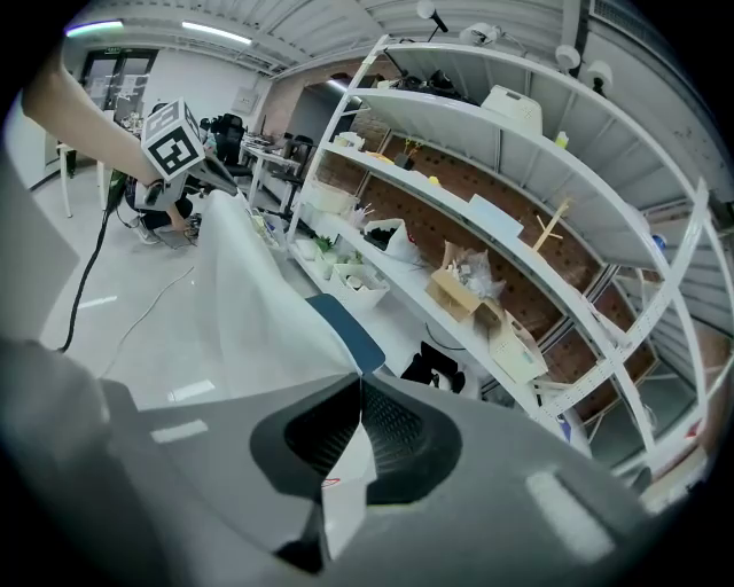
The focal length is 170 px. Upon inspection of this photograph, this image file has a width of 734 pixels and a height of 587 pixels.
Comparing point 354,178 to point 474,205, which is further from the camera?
point 354,178

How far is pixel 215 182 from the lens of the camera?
0.208 metres

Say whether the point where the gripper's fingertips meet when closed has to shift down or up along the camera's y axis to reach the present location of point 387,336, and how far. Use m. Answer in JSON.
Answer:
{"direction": "down", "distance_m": 0.250}

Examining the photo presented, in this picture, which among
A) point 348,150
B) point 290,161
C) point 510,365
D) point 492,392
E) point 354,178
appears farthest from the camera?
point 290,161

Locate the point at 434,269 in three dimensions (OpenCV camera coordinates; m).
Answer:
(0.533, -0.148, 1.231)

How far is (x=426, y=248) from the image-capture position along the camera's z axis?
1.364 m

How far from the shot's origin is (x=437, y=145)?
104.4 centimetres

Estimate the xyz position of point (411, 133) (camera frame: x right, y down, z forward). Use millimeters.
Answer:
(394, -1267, 1095)

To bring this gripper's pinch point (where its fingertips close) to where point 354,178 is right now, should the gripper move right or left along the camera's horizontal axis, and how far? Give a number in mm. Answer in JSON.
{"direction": "left", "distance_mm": 72}

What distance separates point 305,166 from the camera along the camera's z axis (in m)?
1.727

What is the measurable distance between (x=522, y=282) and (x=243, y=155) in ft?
11.803

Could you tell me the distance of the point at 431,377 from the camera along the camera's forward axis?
0.959 m

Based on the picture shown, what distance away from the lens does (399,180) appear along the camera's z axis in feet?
2.474

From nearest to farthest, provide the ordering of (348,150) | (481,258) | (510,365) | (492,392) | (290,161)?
(510,365), (481,258), (348,150), (492,392), (290,161)

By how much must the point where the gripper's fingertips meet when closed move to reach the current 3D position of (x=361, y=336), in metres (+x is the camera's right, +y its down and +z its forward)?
(0.004, 0.129, 0.558)

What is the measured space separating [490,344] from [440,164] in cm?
132.4

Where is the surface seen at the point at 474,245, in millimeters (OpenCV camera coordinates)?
(824, -325, 1131)

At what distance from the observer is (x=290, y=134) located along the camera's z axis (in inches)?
59.94

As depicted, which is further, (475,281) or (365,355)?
(475,281)

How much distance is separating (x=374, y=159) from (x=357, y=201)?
41.2 centimetres

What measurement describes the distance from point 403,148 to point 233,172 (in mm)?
2049

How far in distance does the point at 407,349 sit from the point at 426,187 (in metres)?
0.936

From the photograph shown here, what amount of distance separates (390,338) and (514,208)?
1.244m

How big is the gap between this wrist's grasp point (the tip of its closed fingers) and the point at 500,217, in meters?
0.797

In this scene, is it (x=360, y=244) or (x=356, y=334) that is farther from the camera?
(x=360, y=244)

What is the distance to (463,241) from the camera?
46.15 inches

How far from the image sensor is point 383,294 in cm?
116.2
